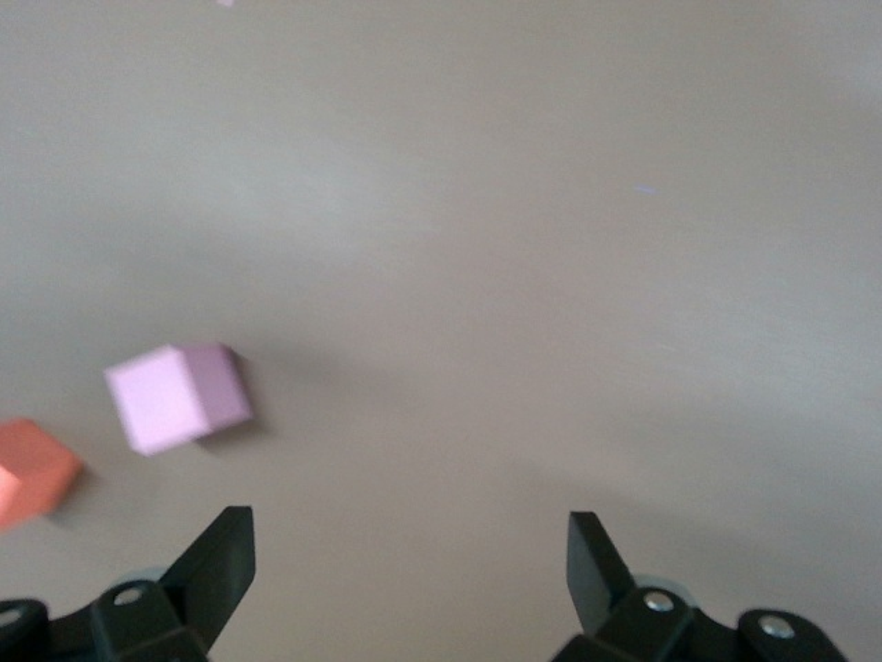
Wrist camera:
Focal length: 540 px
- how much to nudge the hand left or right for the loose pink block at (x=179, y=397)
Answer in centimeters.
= left by 17.9
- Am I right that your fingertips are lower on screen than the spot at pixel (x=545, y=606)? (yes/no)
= No.
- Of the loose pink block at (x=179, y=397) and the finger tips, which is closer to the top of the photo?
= The loose pink block at (x=179, y=397).
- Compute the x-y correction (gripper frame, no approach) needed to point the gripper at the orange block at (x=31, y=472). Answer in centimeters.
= left by 31.7 and down by 6.6
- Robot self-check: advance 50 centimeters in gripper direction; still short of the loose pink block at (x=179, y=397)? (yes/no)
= No.
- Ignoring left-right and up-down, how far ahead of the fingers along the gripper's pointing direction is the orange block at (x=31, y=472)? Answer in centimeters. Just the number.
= 24.8
